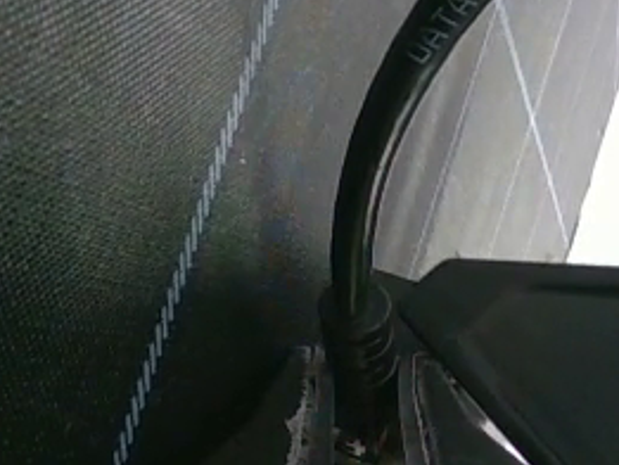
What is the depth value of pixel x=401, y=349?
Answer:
142mm
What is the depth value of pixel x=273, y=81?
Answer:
111mm
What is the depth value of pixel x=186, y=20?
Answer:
89mm
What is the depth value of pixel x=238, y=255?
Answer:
117mm
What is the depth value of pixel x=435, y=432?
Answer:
107mm
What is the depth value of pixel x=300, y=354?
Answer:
143mm
